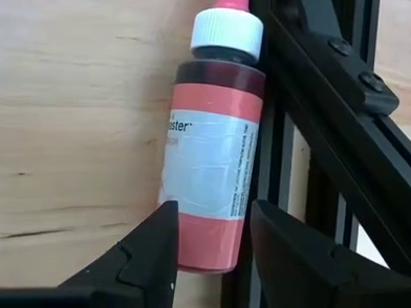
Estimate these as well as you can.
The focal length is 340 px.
- If the jaws kept going straight ahead, would they pass within 20 mm of the white cap at 227,29? Return a boolean.
- False
- For the fingertips to meet the black frame rail at 318,100, what sideways, vertical and forward/back shift is required? Use a full sentence.
- Shift 35 mm to the right, 34 mm up and 26 mm forward.
- What's the depth of the red bottle at 215,162 in this frame? Tell me briefly.
- I'd say 126 mm.
- Determine the axial distance between the fingertips and the white cap at 227,29. Tell me briefly.
- Roughly 49 mm ahead of the tips.
- I'm trying to aim at the red bottle at 215,162 — tell me the sideways and up/down shift. Tell me briefly.
- Roughly 1 mm to the left and 12 mm up.
